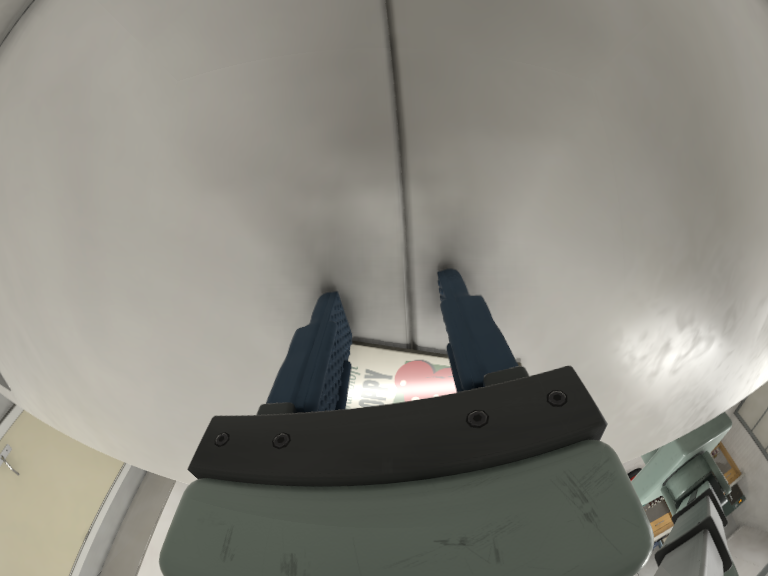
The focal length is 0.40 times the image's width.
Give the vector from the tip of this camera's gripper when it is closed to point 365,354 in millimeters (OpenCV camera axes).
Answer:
(-14, 28, 11)

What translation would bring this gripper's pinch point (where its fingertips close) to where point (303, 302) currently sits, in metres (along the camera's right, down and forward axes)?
(-0.046, -0.001, 0.002)

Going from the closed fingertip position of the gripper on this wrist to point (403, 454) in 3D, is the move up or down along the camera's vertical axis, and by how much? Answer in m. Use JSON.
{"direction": "down", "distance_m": 0.023}

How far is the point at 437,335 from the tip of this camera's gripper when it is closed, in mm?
32

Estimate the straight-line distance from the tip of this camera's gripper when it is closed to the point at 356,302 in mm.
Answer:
18

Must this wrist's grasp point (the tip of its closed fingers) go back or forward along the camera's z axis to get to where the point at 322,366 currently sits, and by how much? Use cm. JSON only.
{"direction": "back", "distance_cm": 5.2}

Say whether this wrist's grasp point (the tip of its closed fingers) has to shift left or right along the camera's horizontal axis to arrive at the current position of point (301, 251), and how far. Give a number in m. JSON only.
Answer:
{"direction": "left", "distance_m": 0.044}

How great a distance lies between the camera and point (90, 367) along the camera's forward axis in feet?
0.643

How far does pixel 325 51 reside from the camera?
10.0 cm

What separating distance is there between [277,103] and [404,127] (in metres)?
0.057

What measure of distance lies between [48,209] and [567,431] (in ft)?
1.029

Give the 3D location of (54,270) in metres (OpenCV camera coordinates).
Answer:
(-0.276, -0.015, 0.148)

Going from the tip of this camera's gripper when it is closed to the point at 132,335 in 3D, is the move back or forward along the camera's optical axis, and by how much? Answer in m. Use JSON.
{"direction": "forward", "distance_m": 0.019}

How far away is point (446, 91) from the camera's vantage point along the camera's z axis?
0.108m

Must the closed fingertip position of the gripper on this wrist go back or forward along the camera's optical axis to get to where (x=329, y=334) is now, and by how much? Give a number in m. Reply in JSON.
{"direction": "back", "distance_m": 0.036}

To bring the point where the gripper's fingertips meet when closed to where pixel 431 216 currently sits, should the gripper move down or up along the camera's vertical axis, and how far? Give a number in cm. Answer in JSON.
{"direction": "up", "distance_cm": 4.1}

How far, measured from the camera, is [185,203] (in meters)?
0.130

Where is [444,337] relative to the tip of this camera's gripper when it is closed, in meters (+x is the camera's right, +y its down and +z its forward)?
(0.029, 0.018, 0.010)

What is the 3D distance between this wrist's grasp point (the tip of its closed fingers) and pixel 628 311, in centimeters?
15.6

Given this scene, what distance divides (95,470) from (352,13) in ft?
8.006
